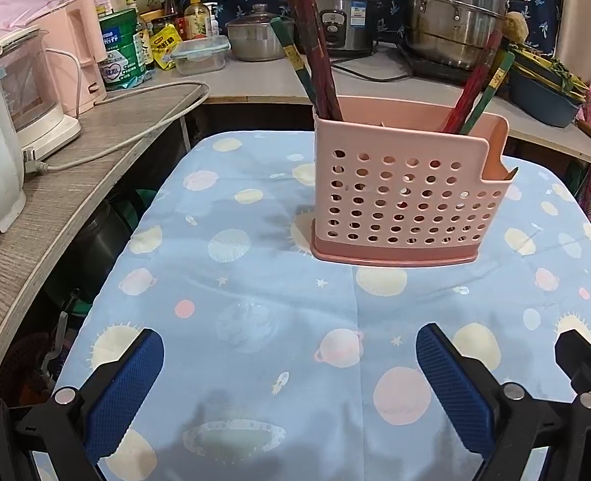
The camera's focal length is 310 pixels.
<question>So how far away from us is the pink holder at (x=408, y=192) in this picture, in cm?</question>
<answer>Depth: 24.3cm.</answer>
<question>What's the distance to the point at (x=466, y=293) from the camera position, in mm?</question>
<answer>Looks like 270mm.</answer>
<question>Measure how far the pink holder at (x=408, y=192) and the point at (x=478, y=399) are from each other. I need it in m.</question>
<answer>I get 0.200m.</answer>
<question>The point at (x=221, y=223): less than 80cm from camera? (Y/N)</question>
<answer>Y</answer>
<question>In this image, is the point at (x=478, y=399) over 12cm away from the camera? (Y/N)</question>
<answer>N</answer>
